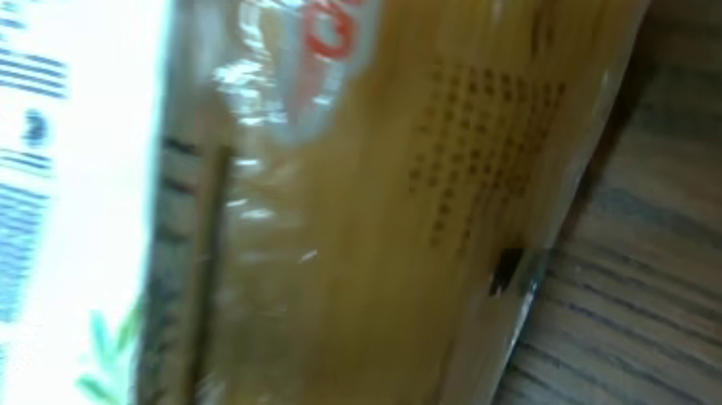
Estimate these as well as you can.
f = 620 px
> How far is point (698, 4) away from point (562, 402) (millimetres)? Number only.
84
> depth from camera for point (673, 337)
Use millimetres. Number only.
118
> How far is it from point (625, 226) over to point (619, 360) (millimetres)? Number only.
28
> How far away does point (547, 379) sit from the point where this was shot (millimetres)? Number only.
131
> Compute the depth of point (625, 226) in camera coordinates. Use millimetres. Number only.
119
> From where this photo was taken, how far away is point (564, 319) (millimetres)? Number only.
128
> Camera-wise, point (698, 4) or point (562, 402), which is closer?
point (698, 4)
